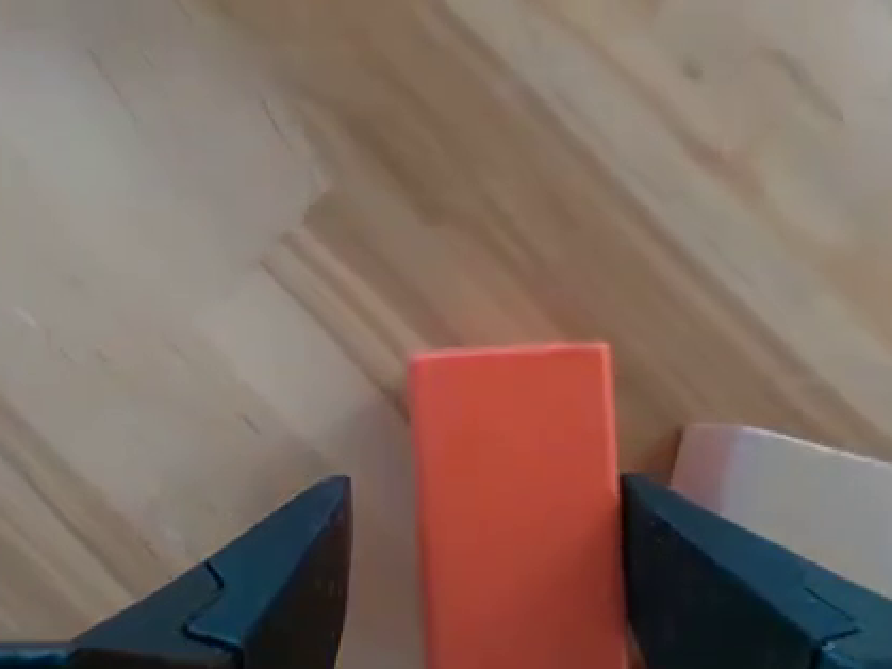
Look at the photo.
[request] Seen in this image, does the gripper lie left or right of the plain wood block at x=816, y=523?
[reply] left
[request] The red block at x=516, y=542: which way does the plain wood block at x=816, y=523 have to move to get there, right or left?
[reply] left
